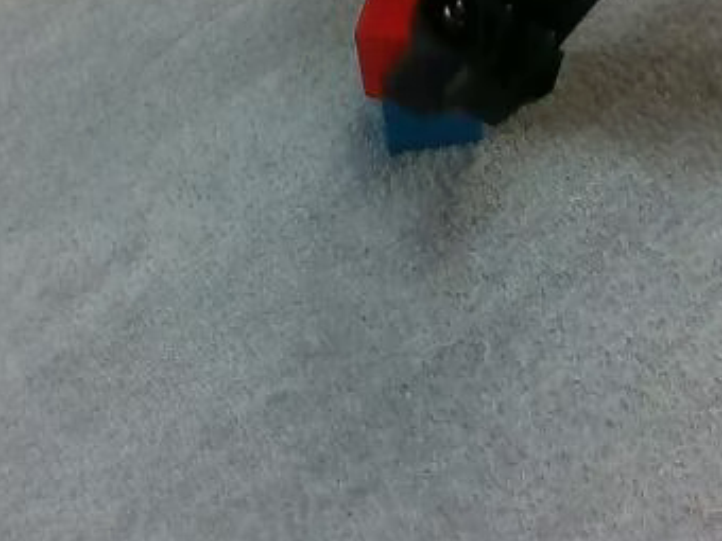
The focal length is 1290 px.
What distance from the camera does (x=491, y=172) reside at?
1.721 ft

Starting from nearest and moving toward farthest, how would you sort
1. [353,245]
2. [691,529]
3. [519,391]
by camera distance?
[691,529], [519,391], [353,245]

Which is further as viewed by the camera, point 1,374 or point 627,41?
point 627,41

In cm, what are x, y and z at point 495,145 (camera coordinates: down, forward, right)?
(-5.2, 53.2, 5.6)

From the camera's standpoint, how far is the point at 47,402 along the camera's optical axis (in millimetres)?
496

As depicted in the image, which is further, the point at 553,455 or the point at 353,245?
the point at 353,245

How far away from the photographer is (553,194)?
0.51 metres

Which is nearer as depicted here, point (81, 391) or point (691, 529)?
point (691, 529)

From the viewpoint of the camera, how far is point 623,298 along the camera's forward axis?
483 mm

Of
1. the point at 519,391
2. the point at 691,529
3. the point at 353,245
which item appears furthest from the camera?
the point at 353,245

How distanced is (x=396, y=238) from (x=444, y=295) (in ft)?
0.11

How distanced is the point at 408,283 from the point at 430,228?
2.7 centimetres

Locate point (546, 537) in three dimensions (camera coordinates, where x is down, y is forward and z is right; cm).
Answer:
(9.1, 43.7, 6.3)

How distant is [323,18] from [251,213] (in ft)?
0.36

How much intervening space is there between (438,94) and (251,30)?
16.1 cm

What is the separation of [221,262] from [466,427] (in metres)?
0.12

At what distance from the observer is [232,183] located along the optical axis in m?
0.54

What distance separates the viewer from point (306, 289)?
1.662ft

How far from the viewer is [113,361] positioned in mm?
501

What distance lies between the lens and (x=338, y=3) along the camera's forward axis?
58.8 cm

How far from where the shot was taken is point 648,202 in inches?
19.90

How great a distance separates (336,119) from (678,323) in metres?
0.17

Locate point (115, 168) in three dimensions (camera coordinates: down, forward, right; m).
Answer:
(-0.043, 0.554, -0.102)
